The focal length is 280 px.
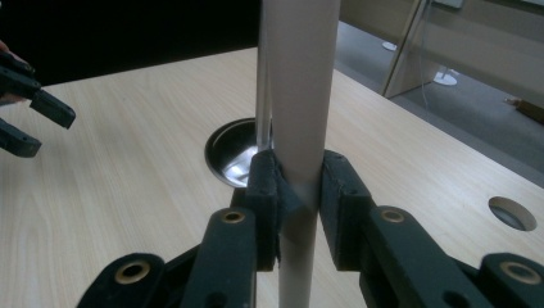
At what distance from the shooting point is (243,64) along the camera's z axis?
1.820 feet

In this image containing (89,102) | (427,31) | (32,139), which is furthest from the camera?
(427,31)

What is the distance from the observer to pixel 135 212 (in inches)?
11.28

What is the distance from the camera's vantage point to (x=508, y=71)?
121.6 cm

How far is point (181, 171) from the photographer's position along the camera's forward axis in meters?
0.33

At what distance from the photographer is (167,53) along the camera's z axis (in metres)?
1.23

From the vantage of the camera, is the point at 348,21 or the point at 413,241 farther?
the point at 348,21

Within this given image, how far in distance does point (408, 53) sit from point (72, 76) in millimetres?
1672

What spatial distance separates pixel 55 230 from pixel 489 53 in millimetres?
1635

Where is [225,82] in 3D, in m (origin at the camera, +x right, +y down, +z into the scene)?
(-0.082, -0.126, 0.496)

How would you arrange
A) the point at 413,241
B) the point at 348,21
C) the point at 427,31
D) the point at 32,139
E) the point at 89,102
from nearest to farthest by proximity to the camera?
the point at 413,241, the point at 32,139, the point at 89,102, the point at 427,31, the point at 348,21

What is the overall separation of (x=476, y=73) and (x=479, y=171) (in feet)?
4.08

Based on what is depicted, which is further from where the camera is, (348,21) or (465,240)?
(348,21)

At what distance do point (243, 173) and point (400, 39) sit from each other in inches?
61.97

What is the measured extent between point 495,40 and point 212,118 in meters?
1.41

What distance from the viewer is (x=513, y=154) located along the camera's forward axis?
141.5 centimetres

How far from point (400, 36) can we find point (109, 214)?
5.572 ft

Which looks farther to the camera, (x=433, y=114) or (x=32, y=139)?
(x=433, y=114)

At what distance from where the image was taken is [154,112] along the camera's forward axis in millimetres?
414

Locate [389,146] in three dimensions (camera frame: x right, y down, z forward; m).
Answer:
(0.171, -0.010, 0.404)

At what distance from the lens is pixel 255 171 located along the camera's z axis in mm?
89

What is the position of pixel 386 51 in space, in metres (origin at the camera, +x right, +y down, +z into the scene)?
(0.980, -0.866, 2.361)

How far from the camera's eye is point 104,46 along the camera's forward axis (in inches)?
42.37
